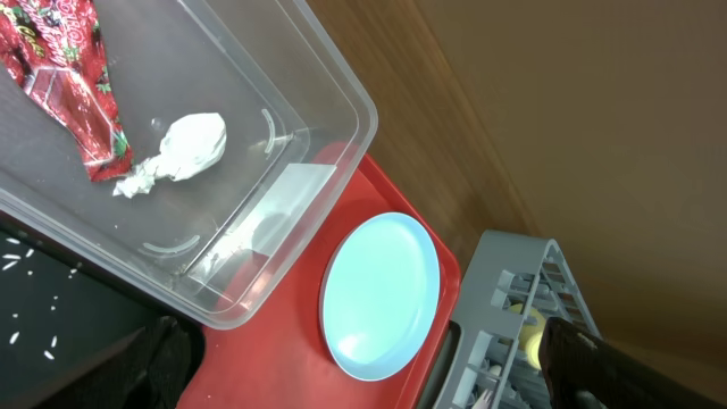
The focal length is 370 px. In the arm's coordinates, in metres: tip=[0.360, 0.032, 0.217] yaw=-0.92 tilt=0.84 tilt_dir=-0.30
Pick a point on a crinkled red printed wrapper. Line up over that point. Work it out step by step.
Crinkled red printed wrapper: pixel (51, 46)
Spot straight below the gripper: (148, 249)
Offset right in the image ≈ -0.055 m
Offset up in the image ≈ 0.125 m
Image right, in the arm's axes = (cos(yaw), sin(yaw)) = (cos(-0.92), sin(-0.92)) = (0.606, -0.796)
Image up, in the arm's axes = (-sin(yaw), cos(yaw)) = (0.796, 0.606)
Move = offset right × image right + offset up × image up = -0.055 × (0.606, -0.796) + 0.125 × (0.796, 0.606) = (0.066, 0.120) m
New position = tip + move = (0.360, 0.032) + (0.066, 0.120) = (0.426, 0.152) m
Distance to move = √(0.066² + 0.120²) = 0.137 m
Lined up before the move (within 0.02 m)? 0.137 ≥ 0.02, so no
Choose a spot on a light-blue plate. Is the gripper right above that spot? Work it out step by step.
Light-blue plate: pixel (379, 293)
Spot straight below the gripper: (148, 249)
Offset right in the image ≈ 0.238 m
Offset up in the image ≈ -0.071 m
Image right, in the arm's axes = (cos(yaw), sin(yaw)) = (cos(-0.92), sin(-0.92)) = (0.606, -0.796)
Image up, in the arm's axes = (-sin(yaw), cos(yaw)) = (0.796, 0.606)
Move = offset right × image right + offset up × image up = 0.238 × (0.606, -0.796) + (-0.071) × (0.796, 0.606) = (0.088, -0.232) m
New position = tip + move = (0.360, 0.032) + (0.088, -0.232) = (0.448, -0.200) m
Distance to move = √(0.088² + (-0.232)²) = 0.248 m
Lined up (within 0.02 m)? 0.248 ≥ 0.02, so no
